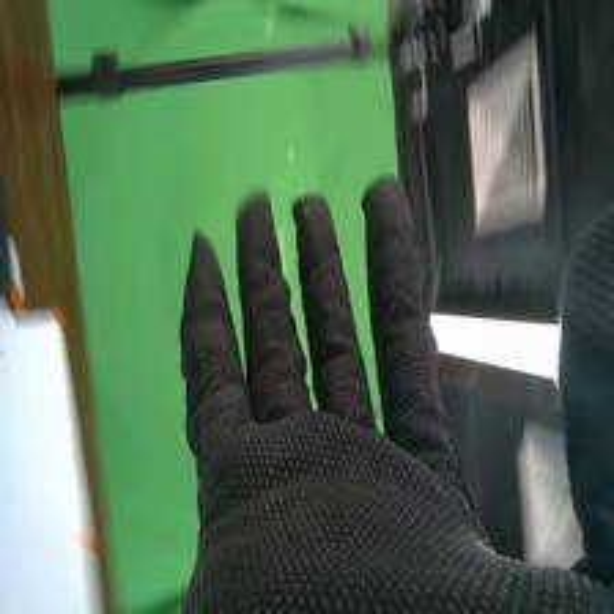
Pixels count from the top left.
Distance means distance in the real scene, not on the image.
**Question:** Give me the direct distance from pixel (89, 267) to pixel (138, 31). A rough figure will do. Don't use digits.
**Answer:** Fifty-four centimetres

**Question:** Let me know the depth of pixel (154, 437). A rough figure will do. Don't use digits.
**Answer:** One hundred sixteen centimetres

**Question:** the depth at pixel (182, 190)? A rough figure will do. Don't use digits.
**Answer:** One hundred twenty-one centimetres

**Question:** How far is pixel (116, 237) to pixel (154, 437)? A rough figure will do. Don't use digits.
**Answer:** Forty-four centimetres

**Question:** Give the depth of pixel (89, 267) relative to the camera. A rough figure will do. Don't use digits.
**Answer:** One hundred twelve centimetres

